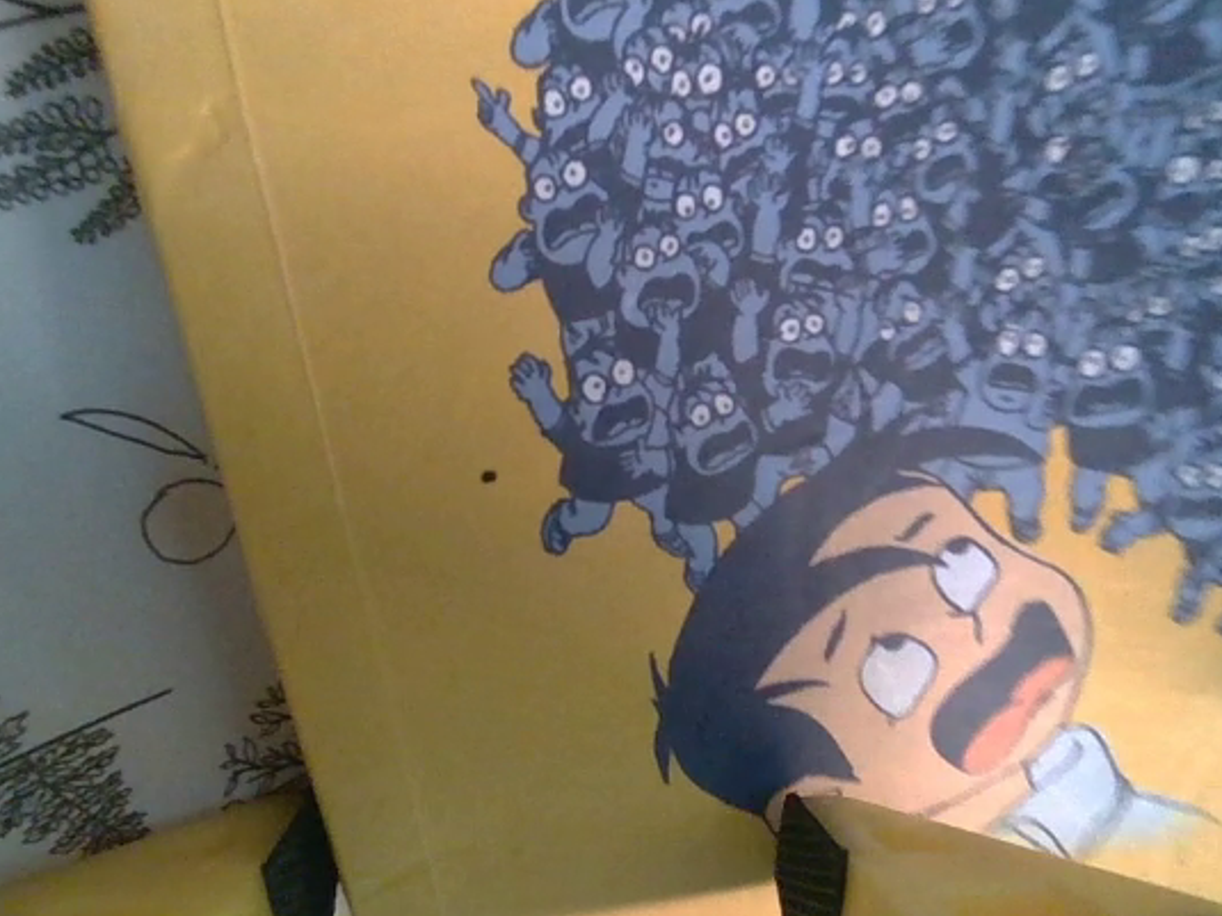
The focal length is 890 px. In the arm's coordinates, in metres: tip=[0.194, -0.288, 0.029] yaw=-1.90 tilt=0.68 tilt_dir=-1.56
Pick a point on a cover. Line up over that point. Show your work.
Cover: at (604, 307)
Spot straight below the gripper: (559, 838)
Offset right in the picture ≈ 0.004 m
Offset up in the picture ≈ 0.054 m
Picture right, in the arm's axes = (cos(yaw), sin(yaw)) = (cos(-1.90), sin(-1.90)) = (-0.323, -0.946)
Picture up, in the arm's axes = (-sin(yaw), cos(yaw)) = (0.946, -0.323)
Move = offset right × picture right + offset up × picture up = 0.004 × (-0.323, -0.946) + 0.054 × (0.946, -0.323) = (0.050, -0.021) m
Target = tip + move = (0.194, -0.288) + (0.050, -0.021) = (0.244, -0.309) m
Length of the move = √(0.050² + (-0.021)²) = 0.054 m
Lined up before the move (within 0.02 m)? 0.054 ≥ 0.02, so no
